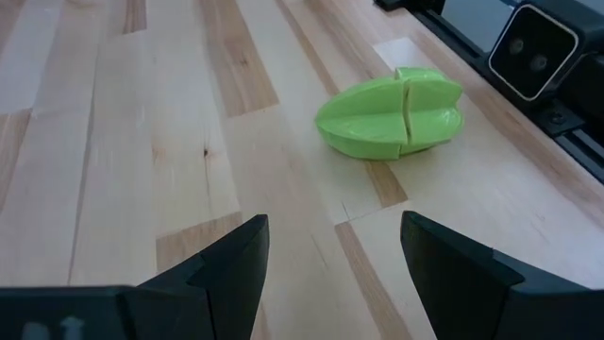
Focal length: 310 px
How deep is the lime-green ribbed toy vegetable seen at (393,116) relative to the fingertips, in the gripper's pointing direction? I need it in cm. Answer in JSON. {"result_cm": 6.6}
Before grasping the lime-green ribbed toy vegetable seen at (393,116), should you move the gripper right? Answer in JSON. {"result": true}
